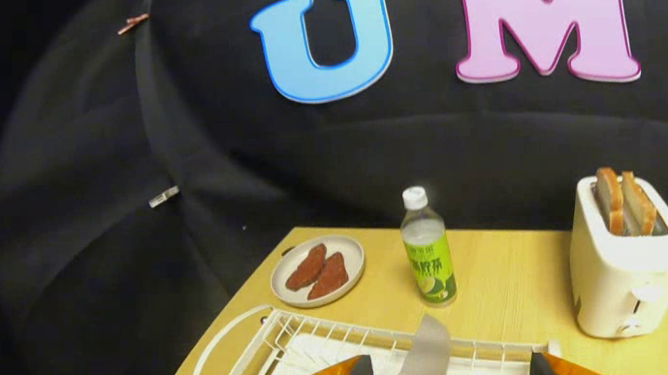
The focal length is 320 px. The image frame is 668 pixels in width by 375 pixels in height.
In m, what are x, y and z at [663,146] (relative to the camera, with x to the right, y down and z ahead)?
(0.600, -0.132, 0.359)

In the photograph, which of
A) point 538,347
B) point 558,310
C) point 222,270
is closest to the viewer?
point 538,347

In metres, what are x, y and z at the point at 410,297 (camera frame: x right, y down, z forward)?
(0.115, 0.201, 0.465)

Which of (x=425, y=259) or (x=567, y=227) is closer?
(x=425, y=259)

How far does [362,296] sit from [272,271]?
0.205 meters

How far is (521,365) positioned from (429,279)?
0.182m

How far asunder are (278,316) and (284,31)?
0.602 meters

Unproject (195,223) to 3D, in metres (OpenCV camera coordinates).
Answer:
(-0.431, 0.098, 0.898)

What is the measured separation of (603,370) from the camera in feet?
0.685

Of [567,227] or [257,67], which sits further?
[257,67]

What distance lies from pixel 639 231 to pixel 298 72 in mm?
659

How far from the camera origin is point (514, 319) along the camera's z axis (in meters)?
0.351

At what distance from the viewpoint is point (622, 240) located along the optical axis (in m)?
0.222

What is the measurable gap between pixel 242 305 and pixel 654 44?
989mm

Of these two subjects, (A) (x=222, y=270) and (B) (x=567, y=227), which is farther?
(A) (x=222, y=270)

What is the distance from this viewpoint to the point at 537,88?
443 millimetres

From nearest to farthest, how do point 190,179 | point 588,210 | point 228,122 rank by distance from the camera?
point 588,210
point 228,122
point 190,179

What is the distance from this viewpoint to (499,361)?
0.952ft

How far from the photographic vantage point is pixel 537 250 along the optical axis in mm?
462

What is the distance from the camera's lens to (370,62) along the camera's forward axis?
1.809 feet

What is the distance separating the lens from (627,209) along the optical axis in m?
0.266

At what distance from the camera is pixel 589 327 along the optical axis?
257 mm

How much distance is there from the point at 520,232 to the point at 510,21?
46.0 centimetres
